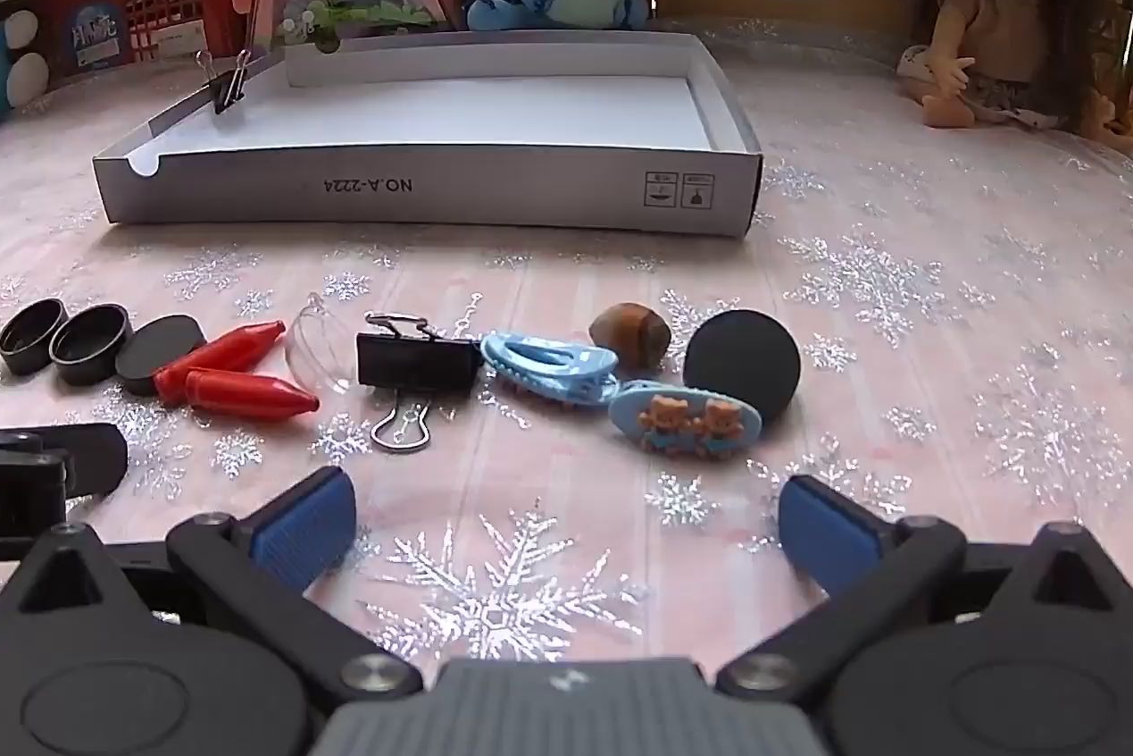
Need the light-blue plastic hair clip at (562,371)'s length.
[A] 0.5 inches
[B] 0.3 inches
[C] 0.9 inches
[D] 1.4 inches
D
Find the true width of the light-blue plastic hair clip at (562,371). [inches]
0.7 inches
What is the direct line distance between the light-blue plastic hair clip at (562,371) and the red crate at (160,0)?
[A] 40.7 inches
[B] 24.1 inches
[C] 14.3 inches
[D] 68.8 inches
B
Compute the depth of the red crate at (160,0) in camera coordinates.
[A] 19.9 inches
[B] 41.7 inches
A
